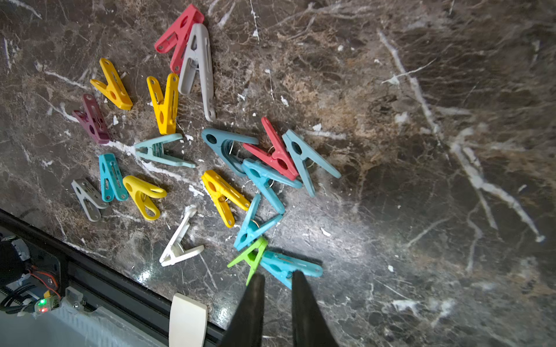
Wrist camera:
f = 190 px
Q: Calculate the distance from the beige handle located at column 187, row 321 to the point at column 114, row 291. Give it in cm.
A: They're about 12.7cm apart.
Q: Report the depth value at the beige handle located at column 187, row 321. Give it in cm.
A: About 23.1cm.
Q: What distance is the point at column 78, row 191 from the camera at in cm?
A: 25.2cm.
